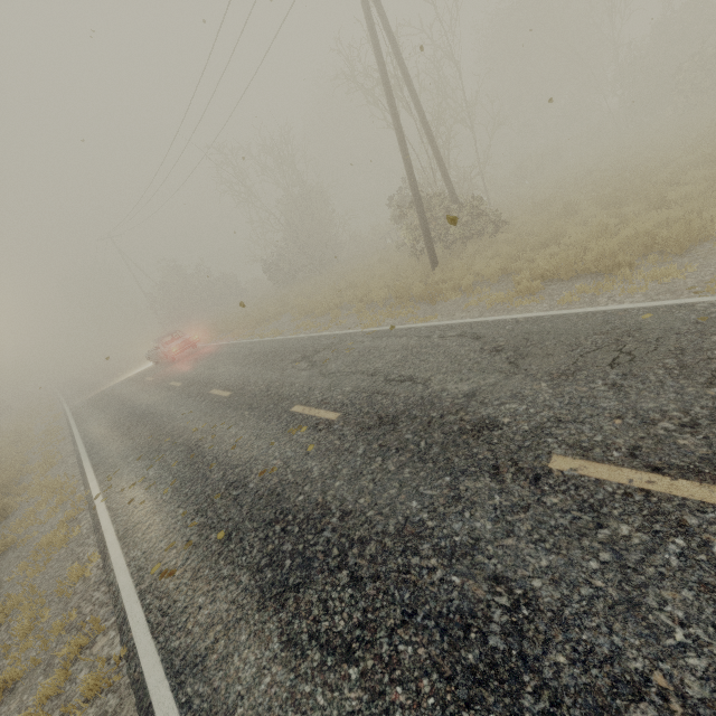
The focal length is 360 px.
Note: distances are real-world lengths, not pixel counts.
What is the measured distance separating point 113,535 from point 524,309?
8.74 metres

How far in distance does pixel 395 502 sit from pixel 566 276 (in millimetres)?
6602

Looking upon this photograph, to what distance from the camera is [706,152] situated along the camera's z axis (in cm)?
1081

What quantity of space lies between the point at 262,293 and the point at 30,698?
97.5ft

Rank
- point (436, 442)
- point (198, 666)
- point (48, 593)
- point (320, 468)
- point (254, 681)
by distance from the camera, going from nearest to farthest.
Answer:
point (254, 681) < point (198, 666) < point (436, 442) < point (320, 468) < point (48, 593)

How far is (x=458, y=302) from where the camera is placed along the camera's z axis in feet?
31.3

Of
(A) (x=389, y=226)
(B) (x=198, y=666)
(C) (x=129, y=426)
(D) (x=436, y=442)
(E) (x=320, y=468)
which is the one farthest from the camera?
(A) (x=389, y=226)

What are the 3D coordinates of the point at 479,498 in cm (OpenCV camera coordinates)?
(119, 138, 351)

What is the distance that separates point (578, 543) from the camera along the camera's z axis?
9.09 feet

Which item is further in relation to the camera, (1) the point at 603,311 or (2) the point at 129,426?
(2) the point at 129,426

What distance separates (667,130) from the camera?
1823 centimetres

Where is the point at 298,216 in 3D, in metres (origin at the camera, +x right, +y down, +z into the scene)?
(-4.73, -11.19, 28.31)

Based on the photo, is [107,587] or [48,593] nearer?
[107,587]

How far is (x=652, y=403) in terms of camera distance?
3637mm

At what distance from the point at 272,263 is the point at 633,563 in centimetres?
2902

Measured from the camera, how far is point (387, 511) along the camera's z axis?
3.87 meters

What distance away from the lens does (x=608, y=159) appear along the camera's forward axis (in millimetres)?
16516

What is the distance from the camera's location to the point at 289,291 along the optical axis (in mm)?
25281

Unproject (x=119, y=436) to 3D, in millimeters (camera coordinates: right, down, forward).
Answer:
(-7501, 2477, 11242)

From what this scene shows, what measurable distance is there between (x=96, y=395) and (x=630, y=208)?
2628cm

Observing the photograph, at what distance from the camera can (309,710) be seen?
103 inches

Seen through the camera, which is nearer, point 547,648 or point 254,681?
point 547,648
